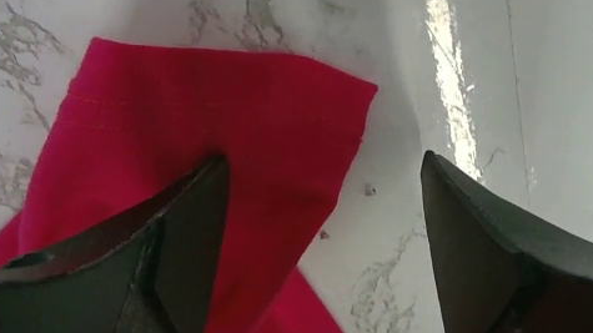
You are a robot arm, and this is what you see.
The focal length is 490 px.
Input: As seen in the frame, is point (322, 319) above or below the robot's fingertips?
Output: below
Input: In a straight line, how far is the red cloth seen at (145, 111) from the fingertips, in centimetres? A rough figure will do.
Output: 5 centimetres
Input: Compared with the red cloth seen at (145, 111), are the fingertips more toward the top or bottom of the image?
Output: bottom
